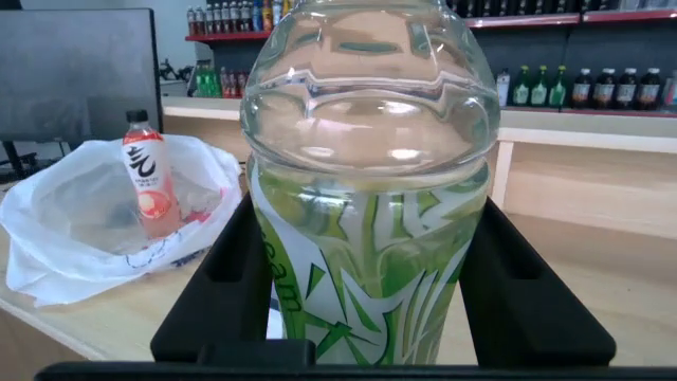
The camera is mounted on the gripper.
Q1. Taking depth into account, what's the distance between the spot at <545, 84> and the spot at <544, 74>?
A1. 4.7 centimetres

Q2. Is the spot at <673, 212> in excess of 90 centimetres from the lens?
A2. No

Q3. Guess how far the spot at <544, 74> is from the lens.
A3. 169.0 centimetres

Q4. Measure the straight-line distance from the spot at <128, 278> to the spot at <599, 255>.
A4. 66.0 centimetres

Q5. Of the spot at <545, 84> and the spot at <61, 247>, which sits deeper in the scene?
A5. The spot at <545, 84>

Q6. Is the spot at <130, 19> more than 39 centimetres from where the picture was taken?
A6. Yes

Q7. Any idea how far the spot at <130, 19> is from the spot at <673, 212>?
A7. 103.4 centimetres

Q8. What's the z-distance of the spot at <128, 278> from the camera?
A8. 44.9 centimetres

